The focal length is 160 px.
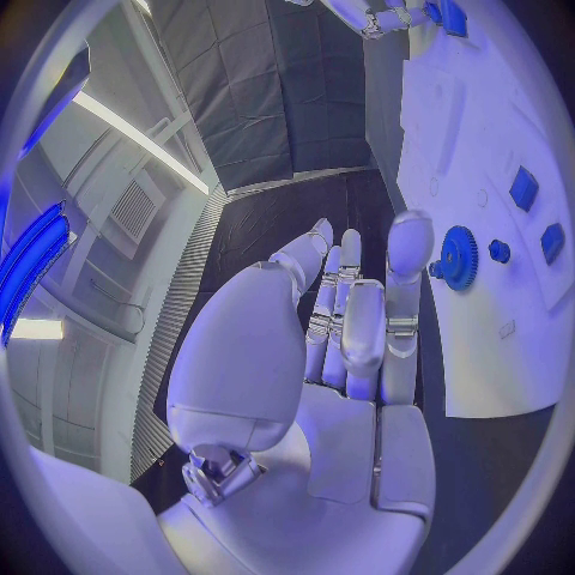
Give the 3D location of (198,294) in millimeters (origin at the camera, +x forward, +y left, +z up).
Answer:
(1008, 632, -28)

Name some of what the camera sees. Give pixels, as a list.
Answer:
- blue gear (457, 254)

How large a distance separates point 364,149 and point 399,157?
2.922 ft

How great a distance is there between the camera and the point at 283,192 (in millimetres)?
1161

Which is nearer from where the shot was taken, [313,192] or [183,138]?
[313,192]

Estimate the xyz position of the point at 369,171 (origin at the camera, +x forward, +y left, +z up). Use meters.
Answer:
(0.989, -0.571, 0.681)

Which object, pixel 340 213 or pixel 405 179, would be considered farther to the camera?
pixel 340 213

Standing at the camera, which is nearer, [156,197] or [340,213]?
[340,213]

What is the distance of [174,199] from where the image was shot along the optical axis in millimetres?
1792

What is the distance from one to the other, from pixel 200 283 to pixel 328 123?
1.21 metres

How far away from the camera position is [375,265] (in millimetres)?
726

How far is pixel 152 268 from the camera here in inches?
51.27

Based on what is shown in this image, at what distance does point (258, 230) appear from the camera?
1067mm

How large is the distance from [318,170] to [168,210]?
1.93 metres

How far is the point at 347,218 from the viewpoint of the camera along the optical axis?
2.891 ft

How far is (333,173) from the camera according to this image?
1092mm

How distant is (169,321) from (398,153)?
1.41 m

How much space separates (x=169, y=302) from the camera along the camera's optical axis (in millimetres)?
1076
